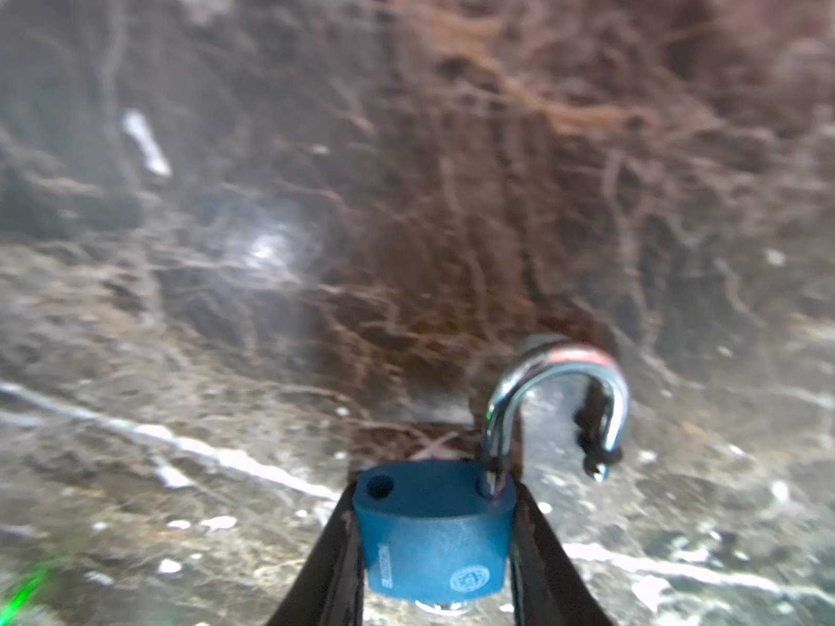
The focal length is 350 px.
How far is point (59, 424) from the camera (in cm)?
8.4
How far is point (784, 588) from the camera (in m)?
0.119
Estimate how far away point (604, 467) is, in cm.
8.8
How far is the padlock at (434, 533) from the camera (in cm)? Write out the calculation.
True size ≈ 3.4 cm
Edges: (360, 533), (510, 533)
Size in the image = 510 - 360 = 150 px
Depth = focal length · true size / size in the image = 350 · 3.4 / 150 = 7.9 cm
